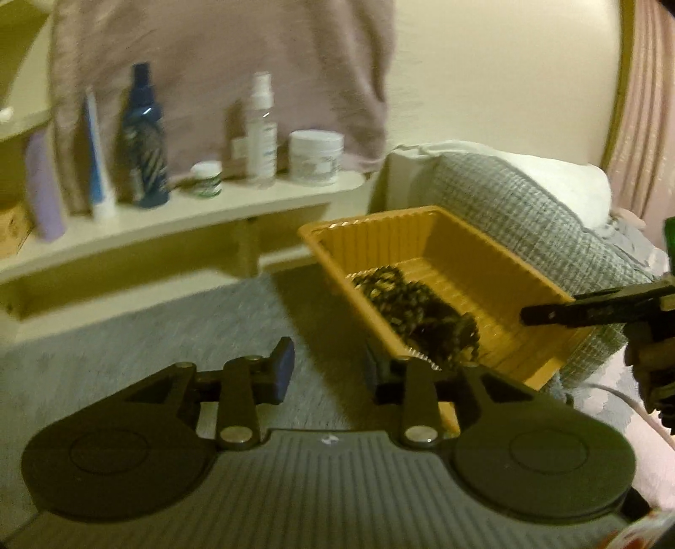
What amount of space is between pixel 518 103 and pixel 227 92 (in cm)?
73.3

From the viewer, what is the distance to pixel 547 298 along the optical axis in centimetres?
26.1

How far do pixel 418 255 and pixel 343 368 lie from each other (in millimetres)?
210

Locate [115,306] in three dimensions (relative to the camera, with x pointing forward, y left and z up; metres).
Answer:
(0.289, 0.238, -0.042)

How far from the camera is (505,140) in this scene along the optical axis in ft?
2.213

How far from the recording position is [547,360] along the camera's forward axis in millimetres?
194

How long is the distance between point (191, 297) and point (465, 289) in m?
0.312

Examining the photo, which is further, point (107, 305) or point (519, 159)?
point (519, 159)

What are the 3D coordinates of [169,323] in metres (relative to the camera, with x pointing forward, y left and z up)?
(0.275, 0.156, -0.053)

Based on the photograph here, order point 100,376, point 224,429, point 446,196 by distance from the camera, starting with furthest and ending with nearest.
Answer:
1. point 446,196
2. point 100,376
3. point 224,429

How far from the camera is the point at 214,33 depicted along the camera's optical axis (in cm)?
24.2

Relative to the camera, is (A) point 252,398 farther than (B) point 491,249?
No

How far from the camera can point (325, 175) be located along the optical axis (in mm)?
342

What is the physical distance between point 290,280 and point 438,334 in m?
0.173

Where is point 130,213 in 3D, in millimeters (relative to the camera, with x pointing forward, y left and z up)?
(268, 201, 56)

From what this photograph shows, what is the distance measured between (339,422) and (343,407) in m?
0.013

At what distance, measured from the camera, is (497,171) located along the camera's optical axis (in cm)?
35.4

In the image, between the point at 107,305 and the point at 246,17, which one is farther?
the point at 107,305

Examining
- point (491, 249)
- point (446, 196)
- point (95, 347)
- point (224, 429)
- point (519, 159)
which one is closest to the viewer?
point (224, 429)

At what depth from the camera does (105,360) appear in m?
0.225

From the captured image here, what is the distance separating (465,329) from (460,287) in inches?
4.85

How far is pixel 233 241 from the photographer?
40.0cm

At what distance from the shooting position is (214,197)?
12.04 inches
